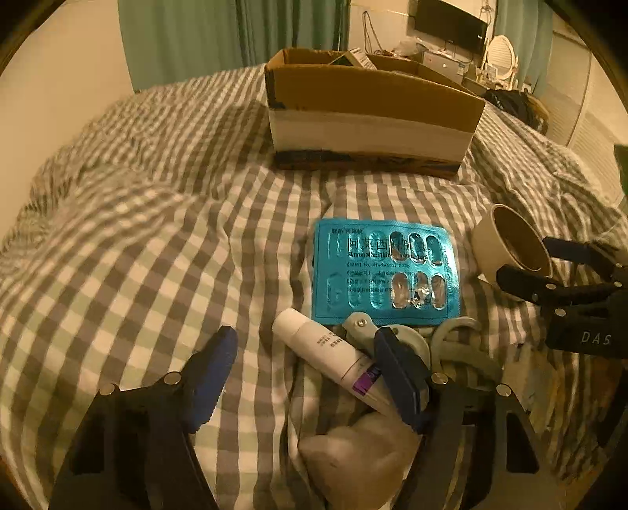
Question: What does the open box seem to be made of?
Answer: Cardboard

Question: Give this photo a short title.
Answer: Robot grippers over checked fabric

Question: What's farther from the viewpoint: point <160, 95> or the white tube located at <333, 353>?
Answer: Point <160, 95> is further away.

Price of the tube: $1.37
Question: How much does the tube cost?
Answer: The tube costs $1.37.

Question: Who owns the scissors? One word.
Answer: Unknown

